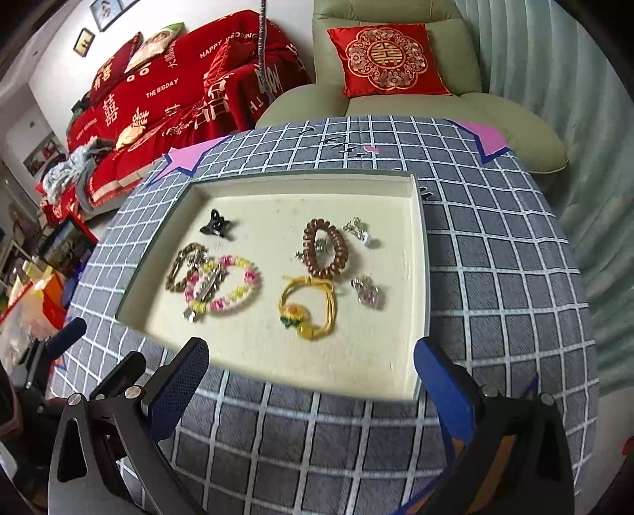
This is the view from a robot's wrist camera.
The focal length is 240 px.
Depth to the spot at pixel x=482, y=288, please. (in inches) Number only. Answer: 7
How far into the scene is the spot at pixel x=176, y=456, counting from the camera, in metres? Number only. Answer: 0.15
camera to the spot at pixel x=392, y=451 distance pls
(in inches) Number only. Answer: 5
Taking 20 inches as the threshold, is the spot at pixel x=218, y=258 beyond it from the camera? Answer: nope
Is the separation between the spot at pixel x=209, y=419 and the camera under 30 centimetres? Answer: yep
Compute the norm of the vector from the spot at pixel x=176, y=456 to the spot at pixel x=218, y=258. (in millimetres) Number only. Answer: 210
